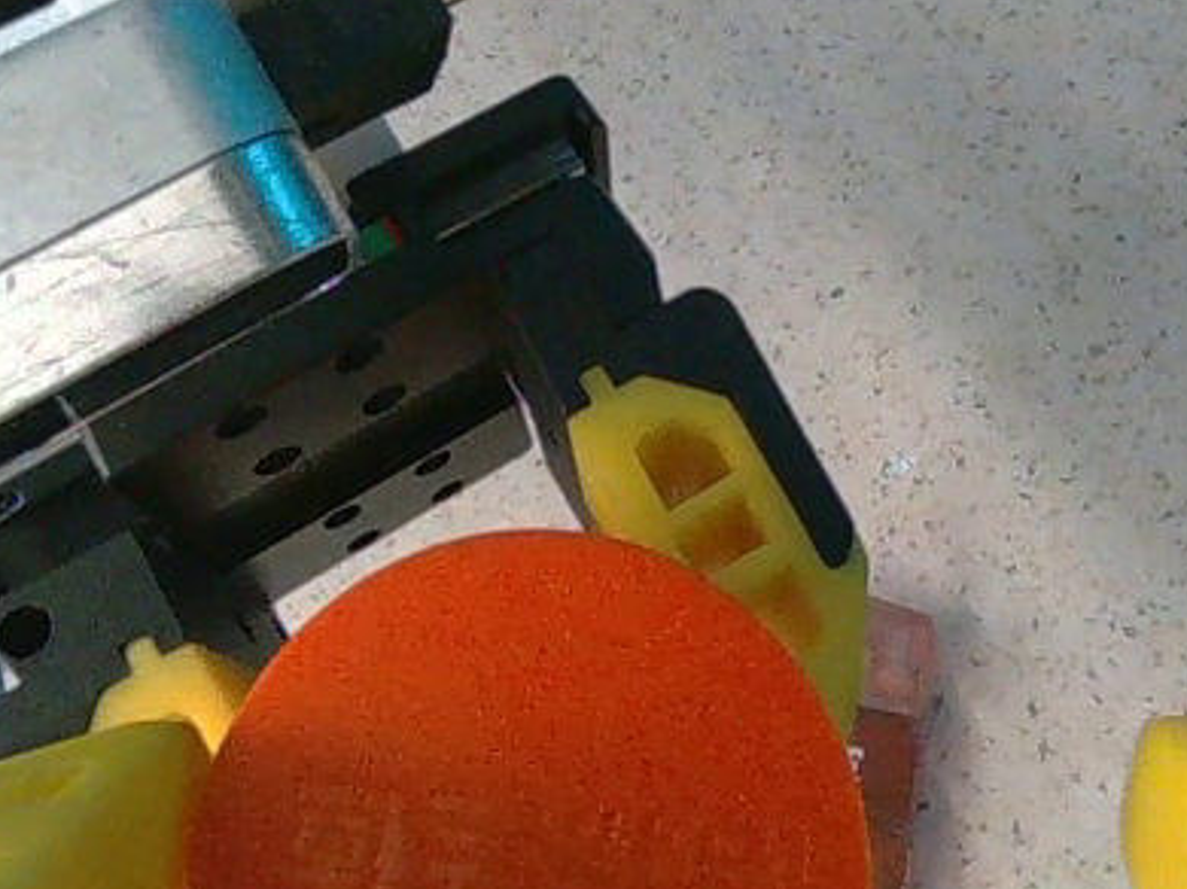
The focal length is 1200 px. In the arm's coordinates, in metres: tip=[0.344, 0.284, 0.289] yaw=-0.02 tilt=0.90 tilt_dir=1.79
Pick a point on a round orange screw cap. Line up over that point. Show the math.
Round orange screw cap: pixel (531, 799)
Spot straight below the gripper: (667, 780)
Gap right in the image ≈ -0.006 m
Gap up in the image ≈ -0.001 m
Image right, in the arm's axes = (cos(yaw), sin(yaw)) = (cos(-0.02), sin(-0.02)) = (1.000, -0.020)
Image up, in the arm's axes = (-sin(yaw), cos(yaw)) = (0.020, 1.000)
Move = gap right * image right + gap up * image up = -0.006 * (1.000, -0.020) + (-0.001) * (0.020, 1.000) = (-0.006, -0.001) m
Goal = tip + move = (0.344, 0.284) + (-0.006, -0.001) = (0.338, 0.283) m
Length of the move = sqrt((-0.006)^2 + (-0.001)^2) = 0.006 m
Lined up before moving (within 0.02 m)? 0.006 < 0.02, so yes
